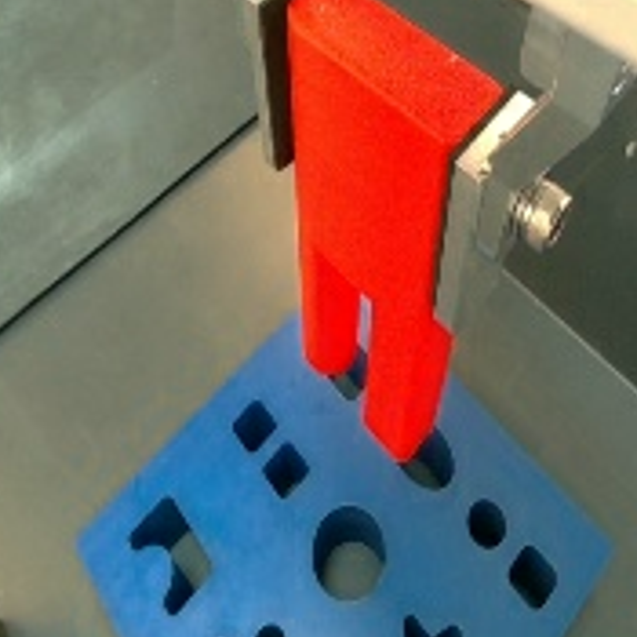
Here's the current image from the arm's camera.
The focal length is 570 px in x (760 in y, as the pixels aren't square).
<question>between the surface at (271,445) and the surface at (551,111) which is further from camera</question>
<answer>the surface at (271,445)</answer>
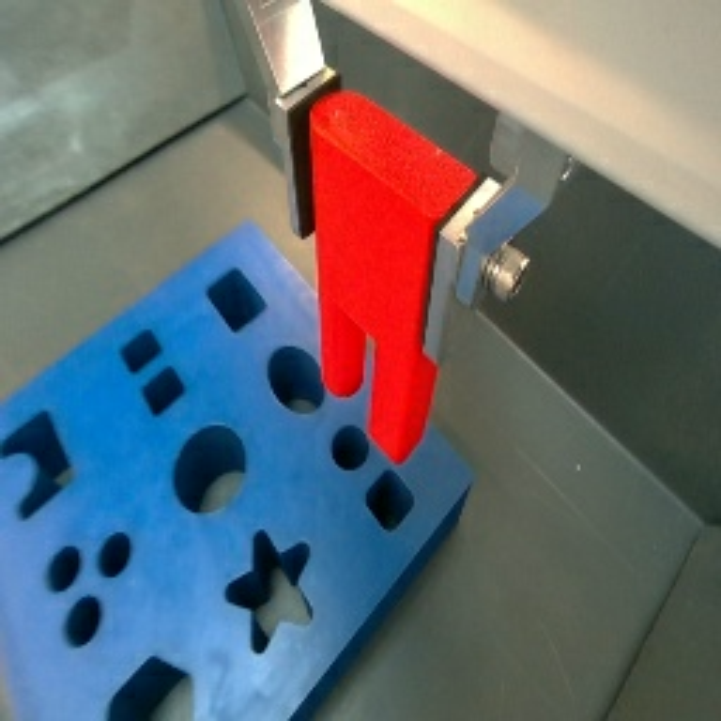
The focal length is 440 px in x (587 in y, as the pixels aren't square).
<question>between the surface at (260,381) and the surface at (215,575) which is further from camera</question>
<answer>the surface at (260,381)</answer>
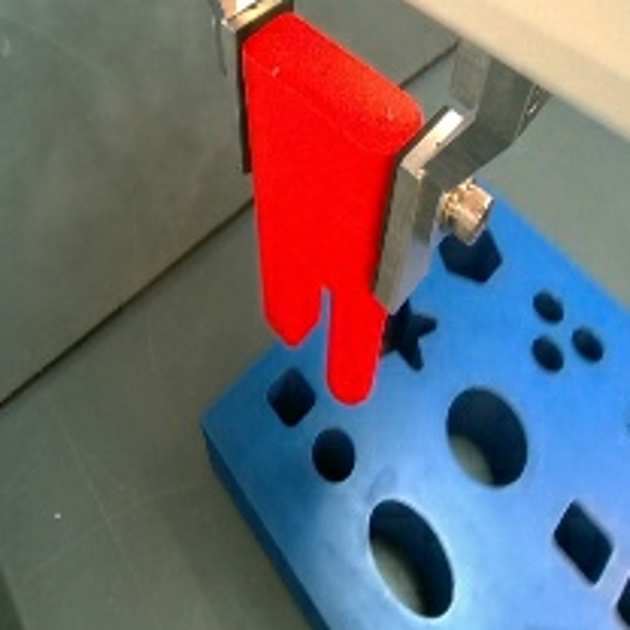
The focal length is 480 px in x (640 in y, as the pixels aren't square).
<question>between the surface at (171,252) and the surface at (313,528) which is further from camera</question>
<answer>the surface at (171,252)</answer>
